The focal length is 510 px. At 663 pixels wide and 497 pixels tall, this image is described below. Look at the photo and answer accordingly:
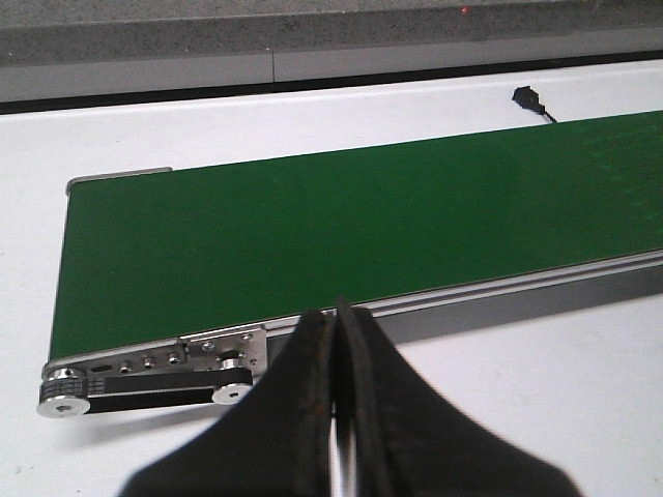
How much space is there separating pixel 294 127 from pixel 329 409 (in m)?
0.486

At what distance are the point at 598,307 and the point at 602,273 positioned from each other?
0.061 meters

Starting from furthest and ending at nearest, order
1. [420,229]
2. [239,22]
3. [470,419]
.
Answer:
1. [239,22]
2. [420,229]
3. [470,419]

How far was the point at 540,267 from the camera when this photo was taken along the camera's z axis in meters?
0.362

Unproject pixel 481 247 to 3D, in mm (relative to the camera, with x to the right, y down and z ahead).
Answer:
(108, 16, 370)

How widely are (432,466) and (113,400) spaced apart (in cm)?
29.5

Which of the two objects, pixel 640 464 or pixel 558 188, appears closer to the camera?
pixel 640 464

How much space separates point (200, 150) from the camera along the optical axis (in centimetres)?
52.2

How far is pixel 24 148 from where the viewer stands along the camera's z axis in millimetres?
512

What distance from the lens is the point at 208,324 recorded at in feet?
1.055

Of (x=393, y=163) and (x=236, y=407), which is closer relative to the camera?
(x=236, y=407)

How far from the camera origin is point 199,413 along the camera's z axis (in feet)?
1.162

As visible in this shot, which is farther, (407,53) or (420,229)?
(407,53)

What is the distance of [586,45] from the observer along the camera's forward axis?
2.102 ft

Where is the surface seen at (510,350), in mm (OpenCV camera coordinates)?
(138, 97, 396)

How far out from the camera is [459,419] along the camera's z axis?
0.238 ft

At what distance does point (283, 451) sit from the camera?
0.064 m

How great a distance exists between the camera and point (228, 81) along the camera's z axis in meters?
0.576

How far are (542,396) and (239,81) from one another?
43.8cm

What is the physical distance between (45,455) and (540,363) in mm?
352

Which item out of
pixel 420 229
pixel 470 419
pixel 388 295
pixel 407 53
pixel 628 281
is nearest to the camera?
pixel 470 419

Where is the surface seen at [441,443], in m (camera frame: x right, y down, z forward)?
(0.014, 0.028, 0.066)

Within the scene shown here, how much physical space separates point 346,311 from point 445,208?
0.291 m
